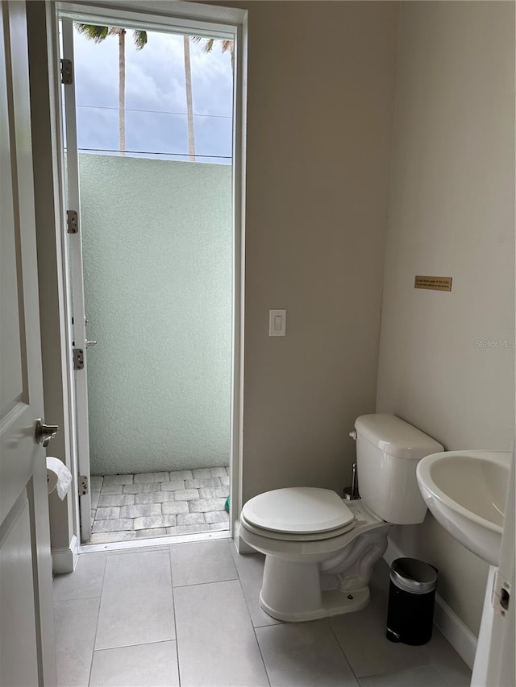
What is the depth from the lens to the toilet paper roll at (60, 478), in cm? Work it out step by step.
Edge pixels: (57, 458), (61, 500)
Actual size parallel to the image plane ≈ 13.8 cm
Size in pixels = √((61 - 57)² + (500 - 458)²) = 42 px
Focal length ≈ 480 px
Distance from the camera = focal length × actual size / size in pixels = 480 × 13.8 / 42 = 157.7 cm
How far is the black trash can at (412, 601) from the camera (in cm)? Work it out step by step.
Edge pixels: (415, 558), (406, 645)
Actual size parallel to the image plane ≈ 31.7 cm
Size in pixels = √((415 - 406)² + (645 - 558)²) = 87 px
Distance from the camera = focal length × actual size / size in pixels = 480 × 31.7 / 87 = 174.9 cm
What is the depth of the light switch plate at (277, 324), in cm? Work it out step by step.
Edge pixels: (277, 309), (277, 336)
Actual size parallel to the image plane ≈ 12.4 cm
Size in pixels = 336 - 309 = 27 px
Distance from the camera = focal length × actual size / size in pixels = 480 × 12.4 / 27 = 220.4 cm
